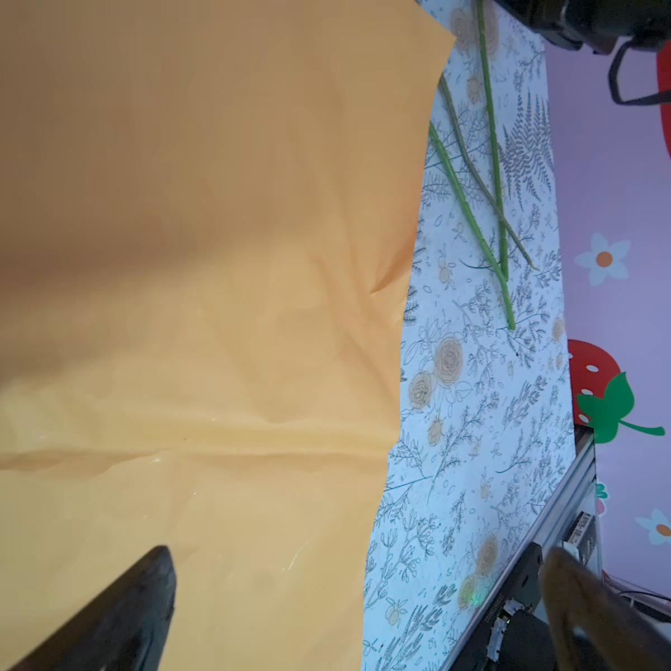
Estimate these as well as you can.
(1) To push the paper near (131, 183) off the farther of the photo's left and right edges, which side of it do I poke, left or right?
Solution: left
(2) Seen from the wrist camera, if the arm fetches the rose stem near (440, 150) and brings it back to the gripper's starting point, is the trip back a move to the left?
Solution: yes
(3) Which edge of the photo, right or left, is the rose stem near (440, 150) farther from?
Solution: left
